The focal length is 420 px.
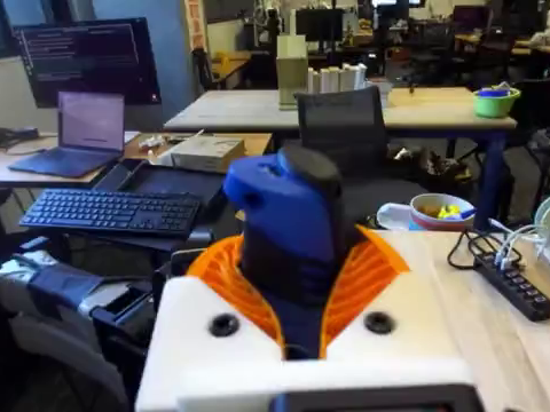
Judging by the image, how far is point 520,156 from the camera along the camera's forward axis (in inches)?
120.75

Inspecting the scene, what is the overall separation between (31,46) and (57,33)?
120 mm

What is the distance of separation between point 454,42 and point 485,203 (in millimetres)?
2619

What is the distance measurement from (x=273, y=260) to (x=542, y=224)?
0.786 m

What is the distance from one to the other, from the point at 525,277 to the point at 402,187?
118.3 cm

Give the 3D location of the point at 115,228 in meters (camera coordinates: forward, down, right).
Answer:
(0.868, 0.045, -0.324)

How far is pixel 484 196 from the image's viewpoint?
6.529 ft

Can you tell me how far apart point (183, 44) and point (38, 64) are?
1.041 m

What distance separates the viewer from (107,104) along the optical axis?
1543 millimetres

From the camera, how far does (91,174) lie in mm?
1327

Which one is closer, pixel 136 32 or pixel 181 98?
pixel 136 32

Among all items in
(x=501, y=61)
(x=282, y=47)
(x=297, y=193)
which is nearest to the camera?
(x=297, y=193)

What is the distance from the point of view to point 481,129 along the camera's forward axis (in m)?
1.845

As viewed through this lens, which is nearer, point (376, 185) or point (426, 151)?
point (376, 185)

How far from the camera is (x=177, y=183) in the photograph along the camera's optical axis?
1037mm

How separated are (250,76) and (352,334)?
3844mm

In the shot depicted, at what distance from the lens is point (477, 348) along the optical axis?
59.2cm

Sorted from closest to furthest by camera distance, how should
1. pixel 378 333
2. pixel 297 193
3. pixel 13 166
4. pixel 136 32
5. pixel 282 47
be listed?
pixel 378 333 < pixel 297 193 < pixel 13 166 < pixel 136 32 < pixel 282 47

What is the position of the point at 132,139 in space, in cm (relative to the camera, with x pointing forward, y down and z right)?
(174.0, -27.5, -58.2)

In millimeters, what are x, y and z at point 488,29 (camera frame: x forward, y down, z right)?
(3894, -1701, 2048)

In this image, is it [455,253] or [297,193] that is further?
[455,253]

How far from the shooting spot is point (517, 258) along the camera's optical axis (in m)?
0.739

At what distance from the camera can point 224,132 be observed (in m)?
1.962
